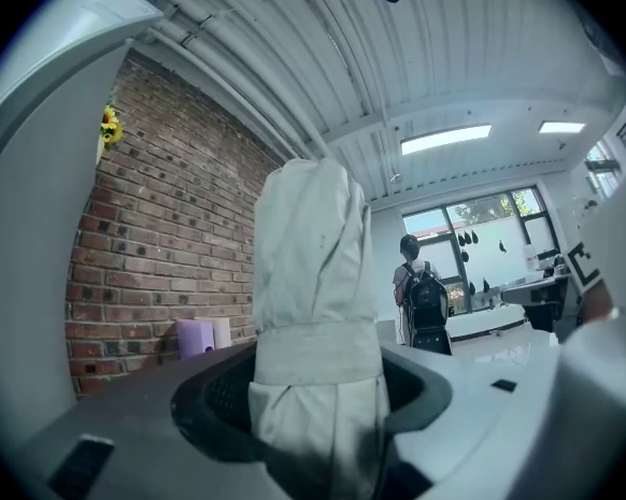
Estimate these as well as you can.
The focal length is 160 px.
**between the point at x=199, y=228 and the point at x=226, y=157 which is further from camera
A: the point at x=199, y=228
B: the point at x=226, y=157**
B

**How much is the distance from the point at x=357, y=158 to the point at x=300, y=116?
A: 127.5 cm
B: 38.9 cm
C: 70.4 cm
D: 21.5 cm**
A

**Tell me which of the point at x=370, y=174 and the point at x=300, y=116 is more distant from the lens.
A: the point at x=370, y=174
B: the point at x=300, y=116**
A

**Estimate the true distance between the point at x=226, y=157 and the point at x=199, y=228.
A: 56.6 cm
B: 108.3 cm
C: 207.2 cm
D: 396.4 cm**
A

